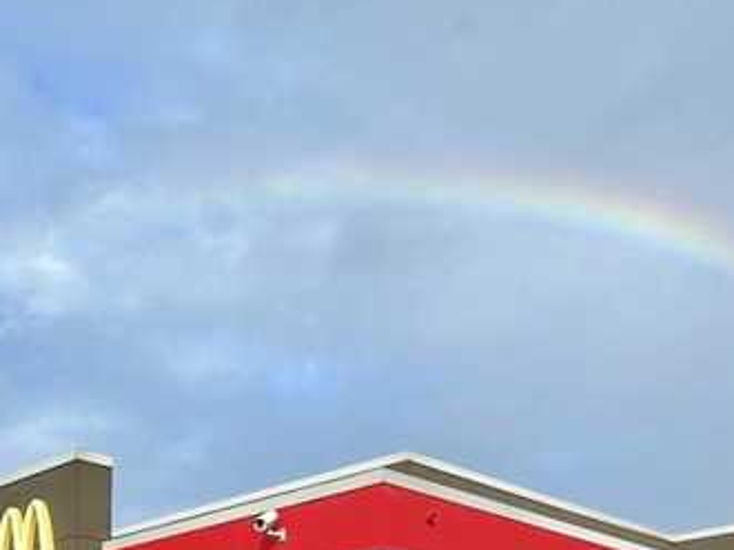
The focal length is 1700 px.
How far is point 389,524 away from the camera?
769 inches

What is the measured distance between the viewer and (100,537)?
24.1 m

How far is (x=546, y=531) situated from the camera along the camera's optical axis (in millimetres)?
22549

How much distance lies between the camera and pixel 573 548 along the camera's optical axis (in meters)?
23.1

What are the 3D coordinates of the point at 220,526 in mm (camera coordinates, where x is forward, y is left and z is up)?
(21500, 1871, -3221)

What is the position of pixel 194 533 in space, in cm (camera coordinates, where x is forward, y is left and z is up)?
(2200, 226, -338)

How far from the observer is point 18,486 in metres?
25.4

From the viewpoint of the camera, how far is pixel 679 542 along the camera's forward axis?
107 feet

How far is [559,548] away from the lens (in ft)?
74.9

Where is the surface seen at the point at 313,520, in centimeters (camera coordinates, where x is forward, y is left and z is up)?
(2011, 64, -293)

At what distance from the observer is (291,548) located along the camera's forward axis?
801 inches

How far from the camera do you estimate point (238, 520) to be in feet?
69.6

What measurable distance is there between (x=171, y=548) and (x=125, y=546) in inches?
51.4
